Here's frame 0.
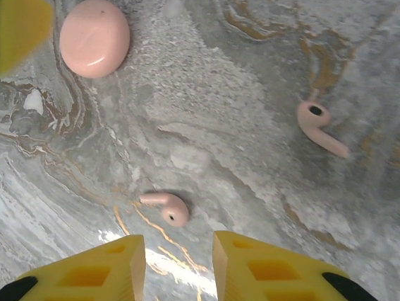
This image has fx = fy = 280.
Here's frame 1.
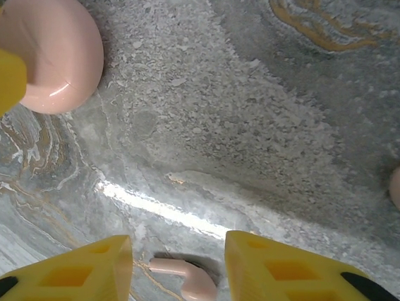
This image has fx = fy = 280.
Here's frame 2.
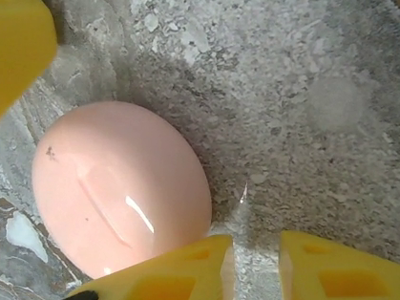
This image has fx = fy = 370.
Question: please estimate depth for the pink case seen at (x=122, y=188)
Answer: about 7.8 centimeters

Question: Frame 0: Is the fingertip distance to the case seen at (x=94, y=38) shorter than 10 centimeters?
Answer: no

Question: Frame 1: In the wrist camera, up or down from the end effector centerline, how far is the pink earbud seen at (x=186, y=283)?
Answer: 3.4 centimeters down

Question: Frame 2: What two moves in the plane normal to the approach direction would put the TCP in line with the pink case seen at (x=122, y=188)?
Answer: 2.8 centimeters to the left, then 2.3 centimeters up

